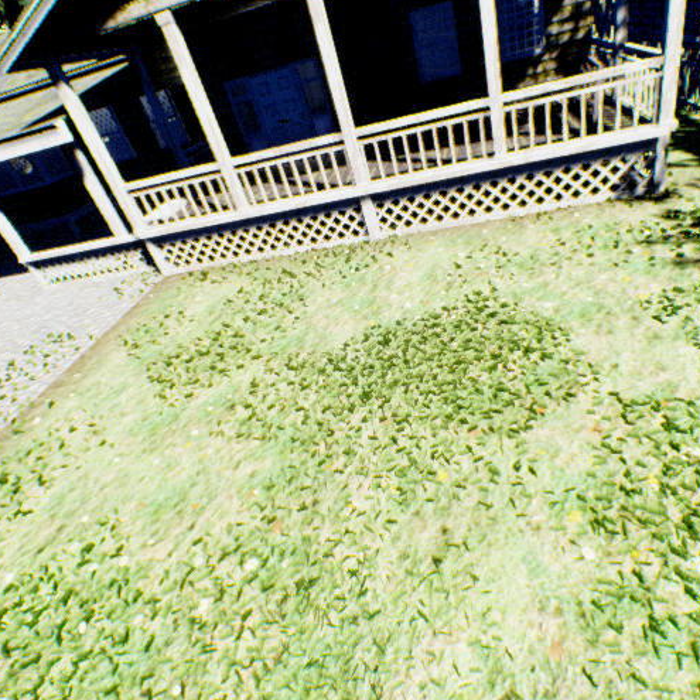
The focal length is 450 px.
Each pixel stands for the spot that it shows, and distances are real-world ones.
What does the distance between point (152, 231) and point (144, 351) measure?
3.32 meters

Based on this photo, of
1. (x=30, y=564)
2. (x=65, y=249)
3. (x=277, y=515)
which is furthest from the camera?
(x=65, y=249)

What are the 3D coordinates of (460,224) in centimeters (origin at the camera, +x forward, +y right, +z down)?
(838, 211, -241)

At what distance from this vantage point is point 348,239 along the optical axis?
9032 mm

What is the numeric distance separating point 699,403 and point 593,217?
14.3 ft

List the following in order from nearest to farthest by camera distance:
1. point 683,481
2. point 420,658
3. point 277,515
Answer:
point 420,658
point 683,481
point 277,515

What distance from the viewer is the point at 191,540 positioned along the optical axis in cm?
441

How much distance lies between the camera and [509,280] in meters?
6.42

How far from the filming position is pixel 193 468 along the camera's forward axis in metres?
5.16

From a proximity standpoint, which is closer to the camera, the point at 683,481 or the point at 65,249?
the point at 683,481

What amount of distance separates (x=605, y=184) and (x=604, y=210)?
1181mm

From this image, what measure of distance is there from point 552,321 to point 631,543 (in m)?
2.76

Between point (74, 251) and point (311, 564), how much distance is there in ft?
33.3

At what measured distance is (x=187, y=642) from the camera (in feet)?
12.0

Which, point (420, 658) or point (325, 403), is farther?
point (325, 403)

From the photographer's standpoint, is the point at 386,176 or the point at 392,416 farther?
the point at 386,176

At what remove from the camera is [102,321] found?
30.3 feet

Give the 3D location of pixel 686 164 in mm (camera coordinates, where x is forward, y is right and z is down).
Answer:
(7890, 6229, -3432)

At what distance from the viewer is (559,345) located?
5068 mm

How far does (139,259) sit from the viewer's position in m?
10.8

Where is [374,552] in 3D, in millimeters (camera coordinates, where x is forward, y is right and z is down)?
(3800, 205, 1627)

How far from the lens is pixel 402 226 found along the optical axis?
867 cm

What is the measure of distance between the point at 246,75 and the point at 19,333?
7.90 metres
